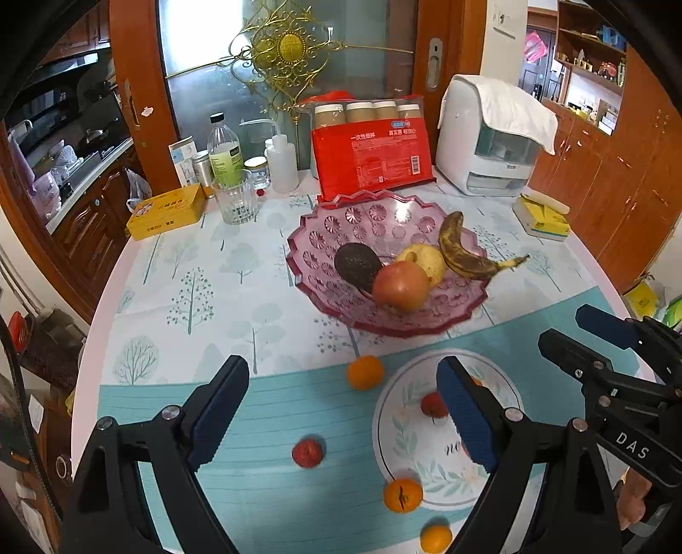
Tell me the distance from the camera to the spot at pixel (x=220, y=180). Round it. About 51 cm
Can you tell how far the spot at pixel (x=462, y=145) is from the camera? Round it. About 48 cm
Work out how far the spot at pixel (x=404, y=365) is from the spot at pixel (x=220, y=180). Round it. About 52 cm
